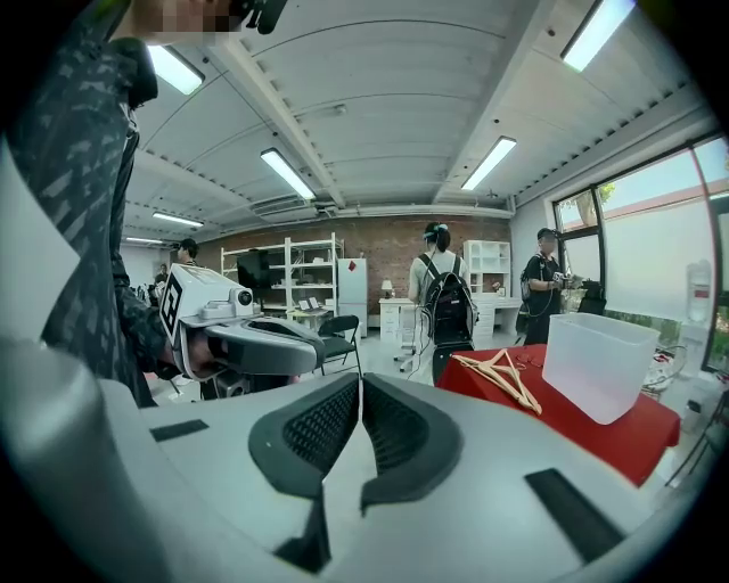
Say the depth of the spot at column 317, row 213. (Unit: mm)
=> around 3887 mm
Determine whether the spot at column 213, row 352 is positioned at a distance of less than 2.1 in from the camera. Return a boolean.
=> false
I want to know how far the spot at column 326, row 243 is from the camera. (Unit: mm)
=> around 3521 mm
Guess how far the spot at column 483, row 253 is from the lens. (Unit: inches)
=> around 131.4 in
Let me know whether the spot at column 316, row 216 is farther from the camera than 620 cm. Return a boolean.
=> false
